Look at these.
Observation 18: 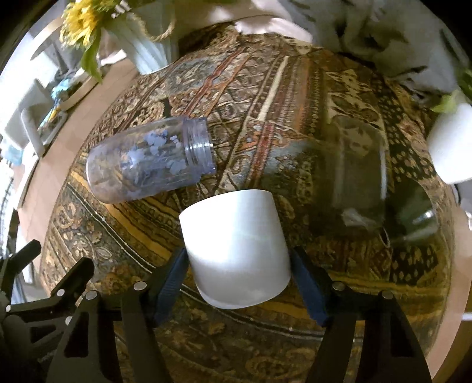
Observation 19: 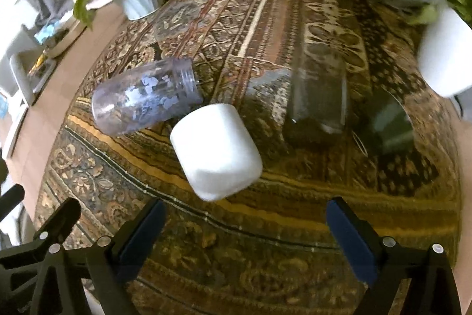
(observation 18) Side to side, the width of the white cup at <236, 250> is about 5.9 centimetres.
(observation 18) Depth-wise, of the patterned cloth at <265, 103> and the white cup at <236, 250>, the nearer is the white cup.
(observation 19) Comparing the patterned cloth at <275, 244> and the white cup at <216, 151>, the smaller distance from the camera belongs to the white cup.
